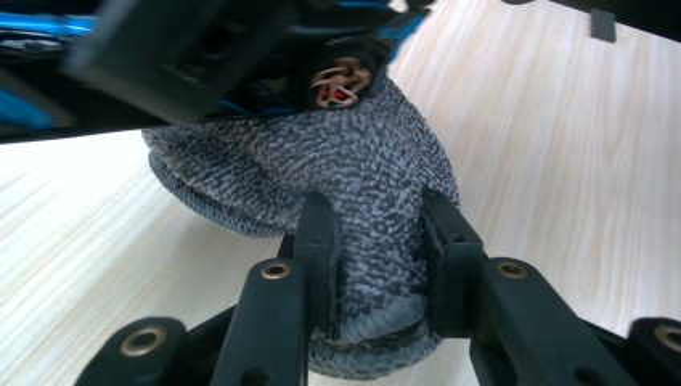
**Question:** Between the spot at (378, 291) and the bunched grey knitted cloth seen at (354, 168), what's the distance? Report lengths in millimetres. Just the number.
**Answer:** 30

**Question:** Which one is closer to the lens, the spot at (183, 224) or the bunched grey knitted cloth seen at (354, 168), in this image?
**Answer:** bunched grey knitted cloth seen at (354, 168)

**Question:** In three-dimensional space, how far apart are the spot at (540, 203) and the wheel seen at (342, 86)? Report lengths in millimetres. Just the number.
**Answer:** 167

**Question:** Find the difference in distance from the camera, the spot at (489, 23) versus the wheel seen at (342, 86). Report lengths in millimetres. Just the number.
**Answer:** 206

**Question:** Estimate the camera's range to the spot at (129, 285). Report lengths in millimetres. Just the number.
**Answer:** 164

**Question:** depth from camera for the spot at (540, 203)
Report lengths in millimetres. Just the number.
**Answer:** 207

